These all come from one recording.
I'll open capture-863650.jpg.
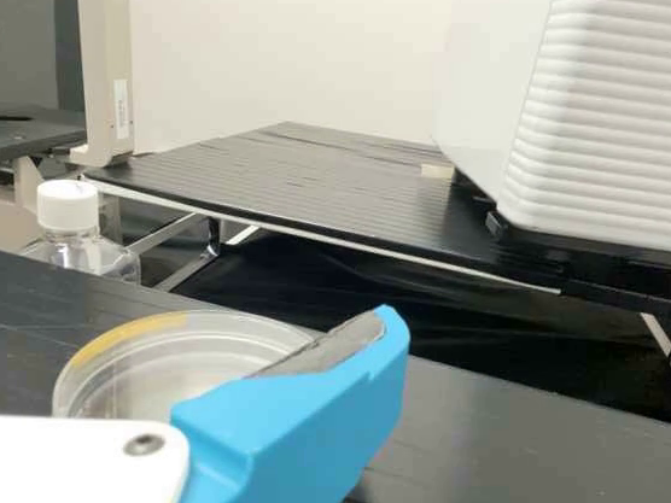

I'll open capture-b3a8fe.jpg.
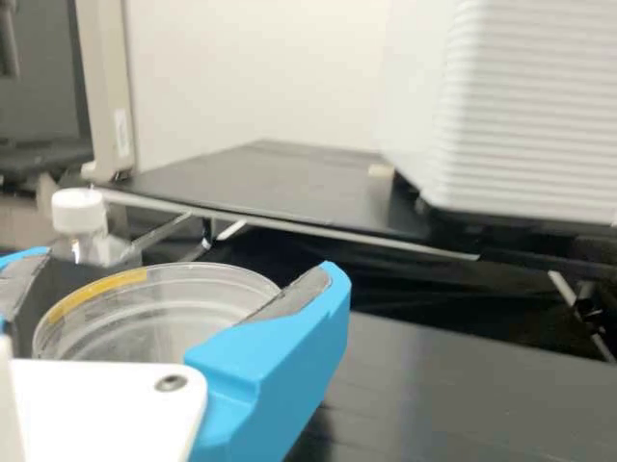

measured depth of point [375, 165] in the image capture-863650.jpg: 68.0 cm
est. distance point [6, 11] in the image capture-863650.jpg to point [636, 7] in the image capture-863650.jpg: 130.4 cm
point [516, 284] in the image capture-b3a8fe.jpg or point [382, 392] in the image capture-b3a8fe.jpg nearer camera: point [382, 392] in the image capture-b3a8fe.jpg
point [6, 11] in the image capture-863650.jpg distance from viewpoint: 116.1 cm
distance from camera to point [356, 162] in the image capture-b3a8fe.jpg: 77.4 cm
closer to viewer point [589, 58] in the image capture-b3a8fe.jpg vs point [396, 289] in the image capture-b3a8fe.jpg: point [589, 58] in the image capture-b3a8fe.jpg
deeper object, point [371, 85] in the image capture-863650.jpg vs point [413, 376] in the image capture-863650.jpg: point [371, 85] in the image capture-863650.jpg
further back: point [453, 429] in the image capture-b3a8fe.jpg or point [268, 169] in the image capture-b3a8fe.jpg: point [268, 169] in the image capture-b3a8fe.jpg
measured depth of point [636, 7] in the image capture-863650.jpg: 26.6 cm
